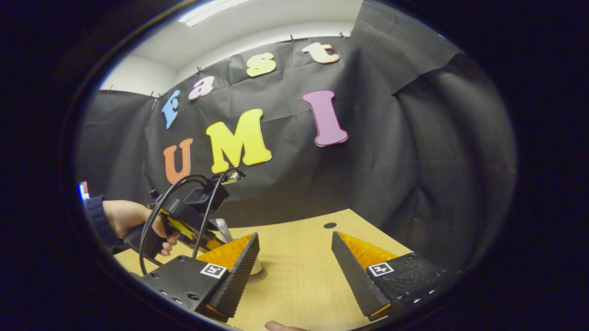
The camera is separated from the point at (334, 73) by 618 mm.
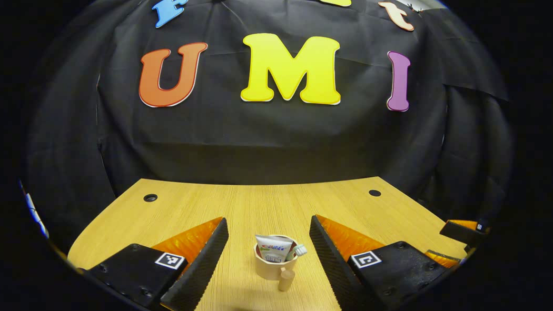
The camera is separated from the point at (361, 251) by 81 mm.
